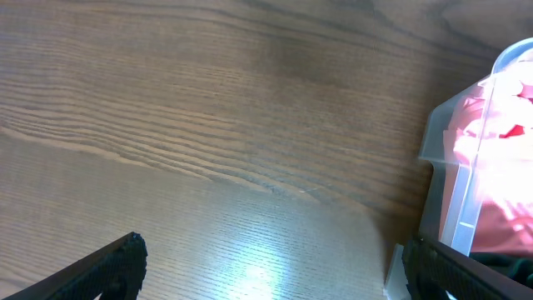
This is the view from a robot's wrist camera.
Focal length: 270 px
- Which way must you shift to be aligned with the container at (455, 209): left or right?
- I'm going with right.
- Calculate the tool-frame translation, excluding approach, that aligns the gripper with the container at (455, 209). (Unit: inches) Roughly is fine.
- The gripper should go 5in right and 2in down.
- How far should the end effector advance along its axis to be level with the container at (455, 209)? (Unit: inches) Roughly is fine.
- The container at (455, 209) is 3in ahead.
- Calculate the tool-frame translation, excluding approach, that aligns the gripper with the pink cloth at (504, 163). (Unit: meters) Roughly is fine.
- You'd move 0.19m right and 0.03m down.
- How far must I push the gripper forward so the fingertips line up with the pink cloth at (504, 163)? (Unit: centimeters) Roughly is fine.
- Something like 11cm.
